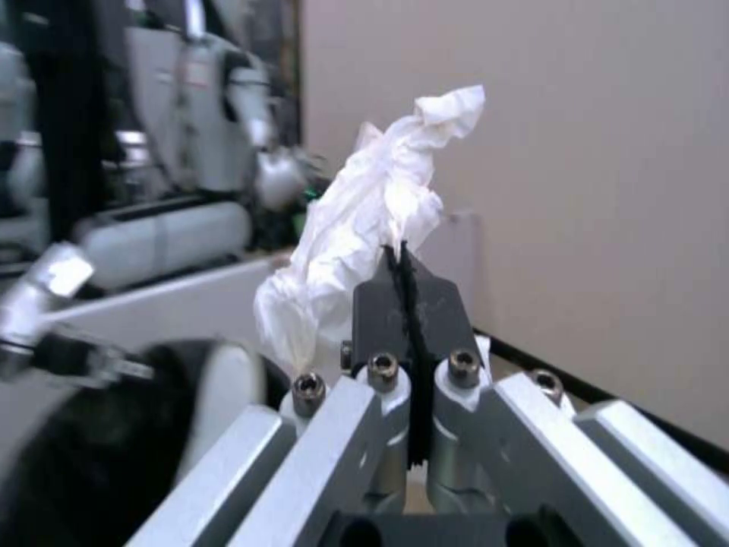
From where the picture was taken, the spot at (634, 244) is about 104.5 centimetres away.
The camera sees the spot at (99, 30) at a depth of 150.7 centimetres.
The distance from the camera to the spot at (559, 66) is 111.7 centimetres.
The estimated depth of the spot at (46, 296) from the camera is 37.0 centimetres.
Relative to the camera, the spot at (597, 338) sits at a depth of 115.7 centimetres.
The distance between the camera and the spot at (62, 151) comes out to 154.1 centimetres.
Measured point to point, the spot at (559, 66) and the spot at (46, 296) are 127.4 centimetres apart.
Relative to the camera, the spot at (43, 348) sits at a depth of 35.0 centimetres.
